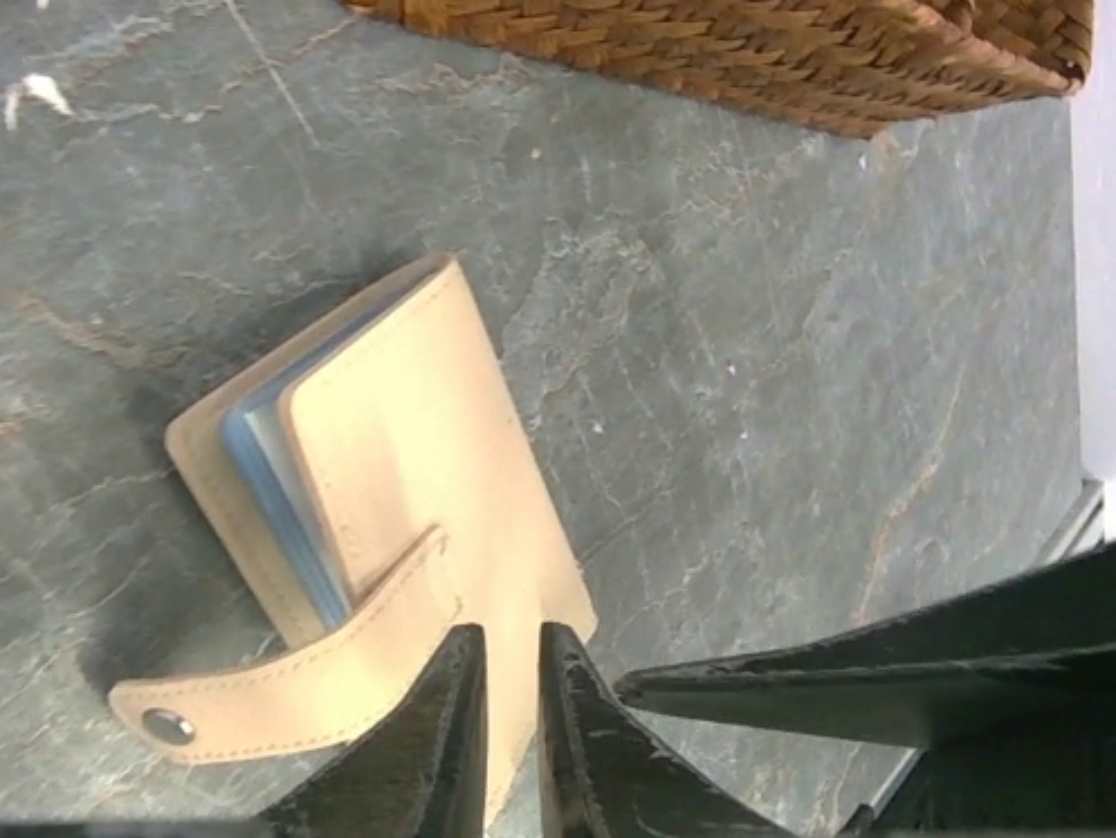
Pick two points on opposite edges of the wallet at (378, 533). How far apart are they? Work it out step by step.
Actual span ≈ 10.0 cm
Edges: (334, 743), (438, 258)
Span in the image = √((438 - 334)² + (743 - 258)²) = 496 px
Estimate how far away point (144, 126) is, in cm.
17.6
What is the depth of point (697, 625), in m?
0.323
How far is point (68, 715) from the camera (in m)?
0.176
